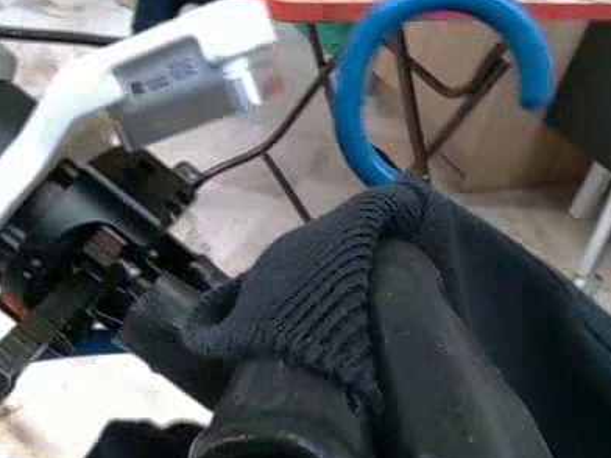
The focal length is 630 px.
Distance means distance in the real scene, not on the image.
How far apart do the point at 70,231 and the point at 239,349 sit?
11.9 cm

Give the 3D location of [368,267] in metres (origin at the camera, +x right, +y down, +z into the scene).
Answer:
(0.007, 0.004, 0.072)

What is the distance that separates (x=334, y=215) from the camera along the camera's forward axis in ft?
0.27

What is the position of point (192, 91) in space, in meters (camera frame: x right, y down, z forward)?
(-0.028, -0.034, 0.156)

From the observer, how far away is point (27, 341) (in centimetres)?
16.2

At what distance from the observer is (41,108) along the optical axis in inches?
6.39

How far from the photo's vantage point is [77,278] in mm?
173

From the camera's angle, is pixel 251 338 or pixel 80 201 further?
pixel 80 201

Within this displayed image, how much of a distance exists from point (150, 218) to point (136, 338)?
0.03m

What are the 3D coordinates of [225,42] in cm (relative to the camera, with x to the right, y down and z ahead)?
(-1.9, -4.4, 14.9)

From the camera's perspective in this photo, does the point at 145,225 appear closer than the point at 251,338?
No

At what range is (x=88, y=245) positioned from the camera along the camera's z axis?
170 millimetres

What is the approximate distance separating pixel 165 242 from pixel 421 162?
32.19 inches

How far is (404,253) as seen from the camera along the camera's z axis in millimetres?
80

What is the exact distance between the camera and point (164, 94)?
0.516 ft

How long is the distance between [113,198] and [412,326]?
0.416 feet

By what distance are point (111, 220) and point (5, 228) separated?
0.03m

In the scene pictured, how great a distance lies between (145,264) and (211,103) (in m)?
0.05

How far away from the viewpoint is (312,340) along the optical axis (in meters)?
0.06

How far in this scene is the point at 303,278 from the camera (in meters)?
0.07
